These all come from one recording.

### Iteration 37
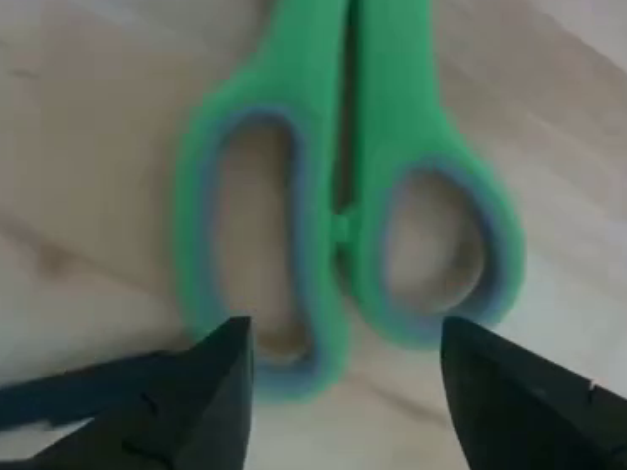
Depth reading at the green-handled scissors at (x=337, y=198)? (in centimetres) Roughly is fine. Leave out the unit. 11
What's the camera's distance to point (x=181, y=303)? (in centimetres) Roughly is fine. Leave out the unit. 12
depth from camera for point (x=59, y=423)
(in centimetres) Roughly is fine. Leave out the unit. 13
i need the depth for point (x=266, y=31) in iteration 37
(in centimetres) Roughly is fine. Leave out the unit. 11

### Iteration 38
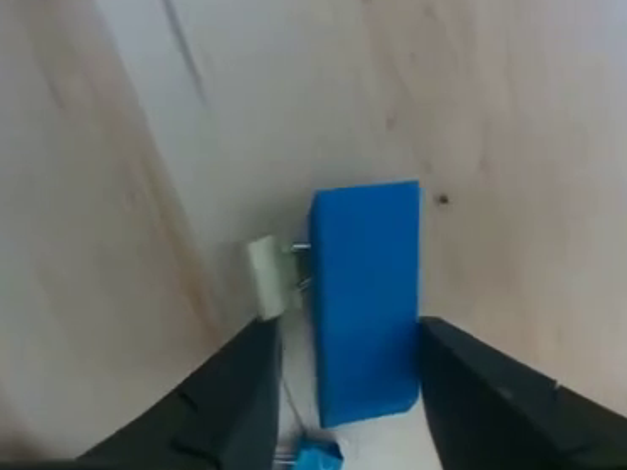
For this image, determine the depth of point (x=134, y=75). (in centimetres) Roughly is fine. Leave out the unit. 9
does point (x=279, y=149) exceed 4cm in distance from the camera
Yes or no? yes
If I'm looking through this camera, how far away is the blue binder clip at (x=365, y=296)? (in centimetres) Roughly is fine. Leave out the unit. 9

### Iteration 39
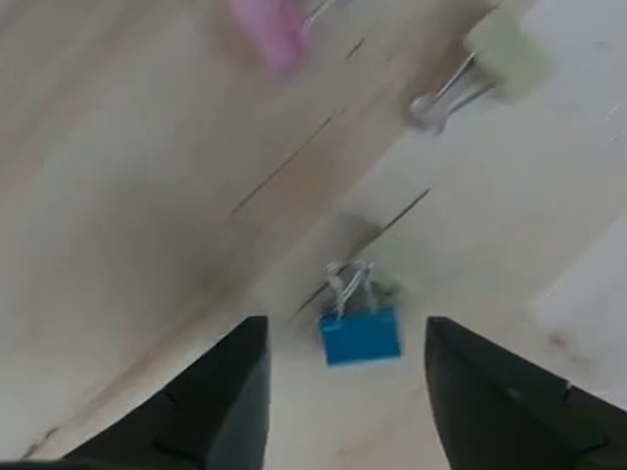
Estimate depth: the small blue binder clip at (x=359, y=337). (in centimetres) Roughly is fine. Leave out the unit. 11
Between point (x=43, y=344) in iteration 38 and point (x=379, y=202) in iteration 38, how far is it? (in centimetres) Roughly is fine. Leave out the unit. 6
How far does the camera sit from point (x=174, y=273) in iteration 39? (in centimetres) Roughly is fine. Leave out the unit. 11

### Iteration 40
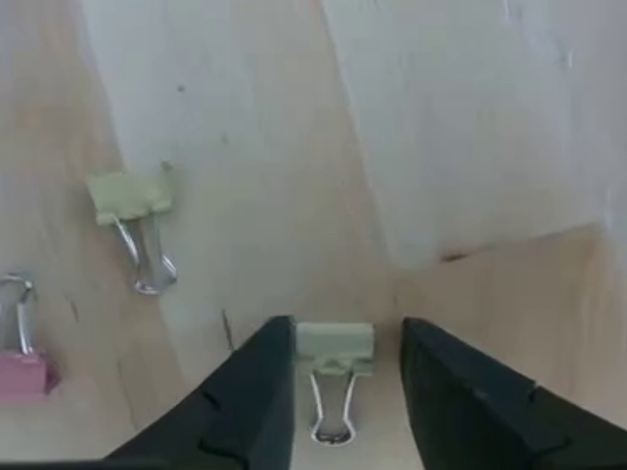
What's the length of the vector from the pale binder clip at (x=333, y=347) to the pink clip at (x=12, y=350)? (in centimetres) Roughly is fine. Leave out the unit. 6
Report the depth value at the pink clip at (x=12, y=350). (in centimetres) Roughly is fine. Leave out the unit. 11
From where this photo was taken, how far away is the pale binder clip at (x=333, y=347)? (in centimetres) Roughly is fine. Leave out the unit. 11
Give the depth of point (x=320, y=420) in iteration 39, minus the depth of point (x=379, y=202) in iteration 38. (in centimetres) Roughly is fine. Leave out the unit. 3
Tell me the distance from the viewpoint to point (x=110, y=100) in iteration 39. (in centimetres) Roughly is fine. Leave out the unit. 10
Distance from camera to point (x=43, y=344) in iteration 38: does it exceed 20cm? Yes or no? no
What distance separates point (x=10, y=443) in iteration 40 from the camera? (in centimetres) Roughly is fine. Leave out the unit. 11
